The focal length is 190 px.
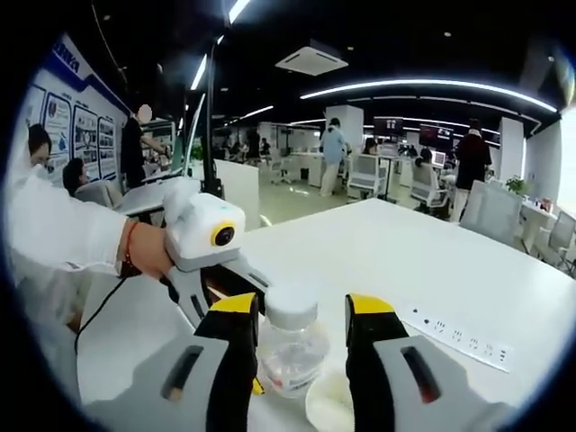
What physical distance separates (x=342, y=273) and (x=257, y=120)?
5.476m

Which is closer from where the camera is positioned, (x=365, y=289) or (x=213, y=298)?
(x=213, y=298)

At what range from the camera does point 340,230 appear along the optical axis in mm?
573

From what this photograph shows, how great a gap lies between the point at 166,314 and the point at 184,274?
19.3 cm

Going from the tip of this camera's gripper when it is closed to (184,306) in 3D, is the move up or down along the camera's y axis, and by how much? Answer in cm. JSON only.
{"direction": "down", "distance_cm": 3.0}

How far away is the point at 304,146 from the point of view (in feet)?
16.723

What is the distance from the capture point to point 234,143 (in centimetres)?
487.9

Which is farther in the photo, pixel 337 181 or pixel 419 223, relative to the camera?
pixel 337 181

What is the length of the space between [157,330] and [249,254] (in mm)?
285

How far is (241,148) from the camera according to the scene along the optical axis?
4.890 metres

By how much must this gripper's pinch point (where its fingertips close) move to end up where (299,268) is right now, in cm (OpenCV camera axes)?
(-0.9, 7.1, 26.7)

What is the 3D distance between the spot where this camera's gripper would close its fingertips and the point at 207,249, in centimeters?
9.9

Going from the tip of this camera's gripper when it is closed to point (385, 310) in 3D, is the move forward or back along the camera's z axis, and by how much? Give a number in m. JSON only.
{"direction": "back", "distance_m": 0.048}

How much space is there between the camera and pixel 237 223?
171 millimetres

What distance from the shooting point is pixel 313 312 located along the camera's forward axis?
0.093 metres

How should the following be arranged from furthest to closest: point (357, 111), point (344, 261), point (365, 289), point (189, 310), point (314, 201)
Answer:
1. point (357, 111)
2. point (314, 201)
3. point (344, 261)
4. point (365, 289)
5. point (189, 310)

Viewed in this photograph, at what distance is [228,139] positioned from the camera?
4.856 m

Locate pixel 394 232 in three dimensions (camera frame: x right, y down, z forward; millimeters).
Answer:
(310, 73, 553)

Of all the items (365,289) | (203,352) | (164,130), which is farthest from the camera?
(164,130)

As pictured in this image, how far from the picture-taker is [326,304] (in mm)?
296

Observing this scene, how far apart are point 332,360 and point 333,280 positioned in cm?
17.9

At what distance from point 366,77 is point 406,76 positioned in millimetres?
907

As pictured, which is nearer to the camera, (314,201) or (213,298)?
(213,298)

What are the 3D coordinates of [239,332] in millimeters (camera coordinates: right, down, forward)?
(-24, 51, 64)

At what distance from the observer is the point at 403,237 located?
1.714 feet

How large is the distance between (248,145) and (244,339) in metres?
5.357

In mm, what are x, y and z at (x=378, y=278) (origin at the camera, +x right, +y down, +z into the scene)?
(168, 144, 354)
